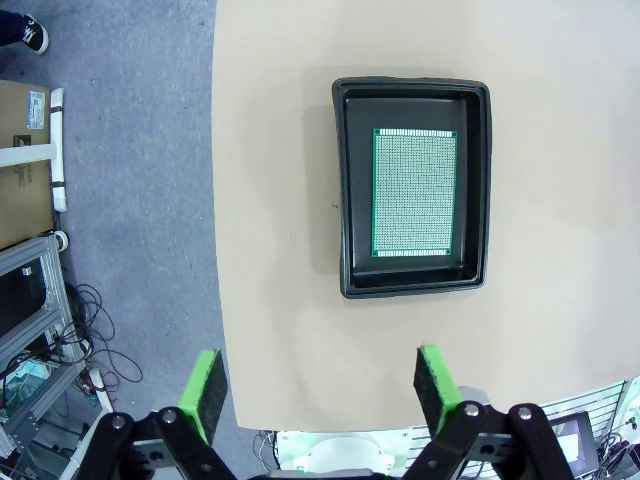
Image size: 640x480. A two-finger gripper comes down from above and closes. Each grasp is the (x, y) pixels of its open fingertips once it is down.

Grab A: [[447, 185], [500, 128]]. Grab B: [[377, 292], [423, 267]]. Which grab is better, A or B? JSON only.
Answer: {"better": "A", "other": "finger_hits_object"}

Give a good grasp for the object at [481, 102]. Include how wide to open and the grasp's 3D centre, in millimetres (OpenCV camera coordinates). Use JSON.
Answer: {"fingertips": [[325, 182], [360, 183]], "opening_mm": 31, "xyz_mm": [20, -54, 314]}

